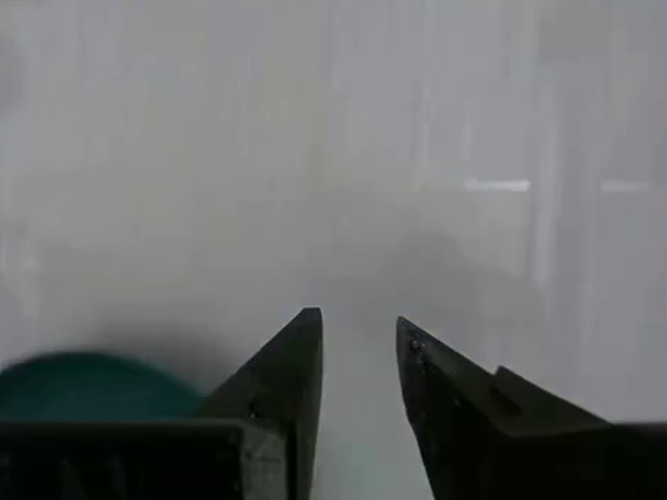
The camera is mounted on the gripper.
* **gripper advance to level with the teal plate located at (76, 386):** 10.1 cm
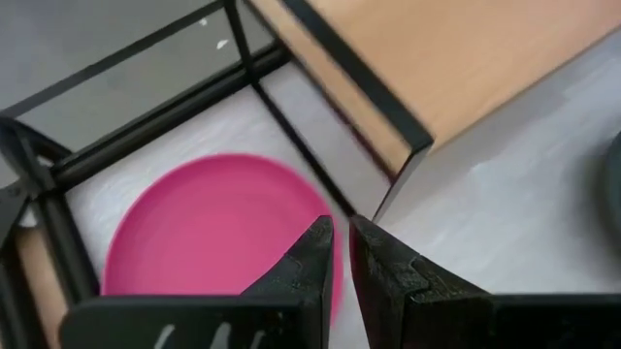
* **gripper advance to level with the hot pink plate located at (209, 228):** 15.9 cm
